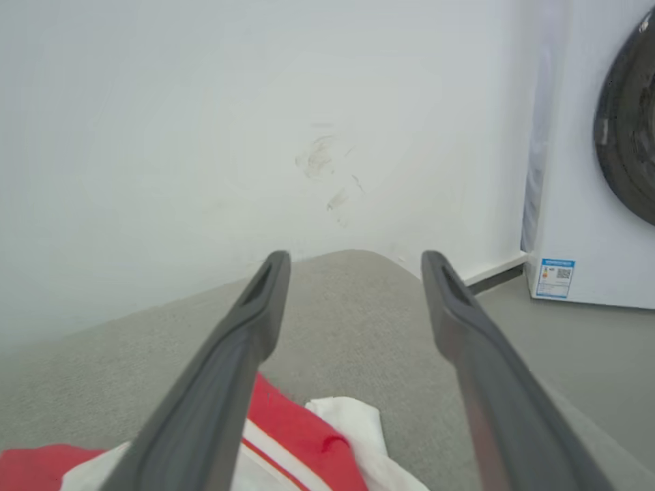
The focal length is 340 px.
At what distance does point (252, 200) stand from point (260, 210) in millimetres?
23

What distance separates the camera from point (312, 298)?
0.40 m

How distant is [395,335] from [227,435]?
0.27 m

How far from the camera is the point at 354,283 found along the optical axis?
0.42 meters

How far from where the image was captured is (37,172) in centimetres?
48.2

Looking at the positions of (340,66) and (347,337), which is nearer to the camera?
(347,337)

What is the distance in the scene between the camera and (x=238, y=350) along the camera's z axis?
0.08m

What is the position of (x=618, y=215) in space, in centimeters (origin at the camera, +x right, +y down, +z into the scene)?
(54.3, -5.5, 56.9)

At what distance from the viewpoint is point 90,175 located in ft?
1.66

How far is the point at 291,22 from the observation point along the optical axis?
519 millimetres

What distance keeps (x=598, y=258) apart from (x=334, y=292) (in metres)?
0.57

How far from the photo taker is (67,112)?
47.0 cm

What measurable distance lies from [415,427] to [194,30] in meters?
0.57

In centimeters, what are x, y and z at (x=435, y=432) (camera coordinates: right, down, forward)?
(7.3, 12.7, 21.9)

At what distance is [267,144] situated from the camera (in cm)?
57.3

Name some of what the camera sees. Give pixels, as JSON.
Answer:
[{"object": "garment", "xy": [301, 437]}]

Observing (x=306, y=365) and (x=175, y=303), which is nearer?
(x=306, y=365)

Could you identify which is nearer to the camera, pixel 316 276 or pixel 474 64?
pixel 316 276
